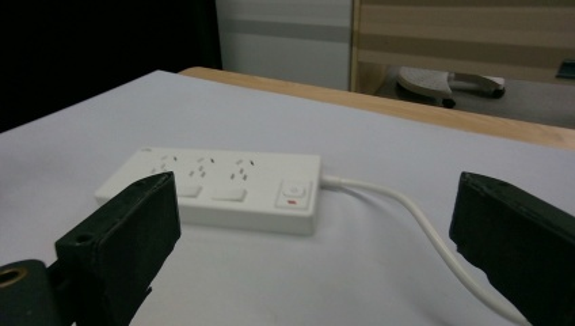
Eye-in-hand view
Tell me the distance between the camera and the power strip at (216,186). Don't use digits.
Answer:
twenty-eight centimetres
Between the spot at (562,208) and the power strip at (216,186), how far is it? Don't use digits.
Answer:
thirty-one centimetres
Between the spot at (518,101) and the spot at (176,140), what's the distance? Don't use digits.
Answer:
one hundred ninety-seven centimetres
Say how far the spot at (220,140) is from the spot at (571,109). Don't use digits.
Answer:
one hundred ninety-eight centimetres
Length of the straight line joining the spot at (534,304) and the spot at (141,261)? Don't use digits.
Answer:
nine centimetres
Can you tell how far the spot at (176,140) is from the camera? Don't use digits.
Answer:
forty centimetres
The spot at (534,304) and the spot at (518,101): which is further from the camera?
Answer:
the spot at (518,101)
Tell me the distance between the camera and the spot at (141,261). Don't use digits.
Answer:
seven centimetres
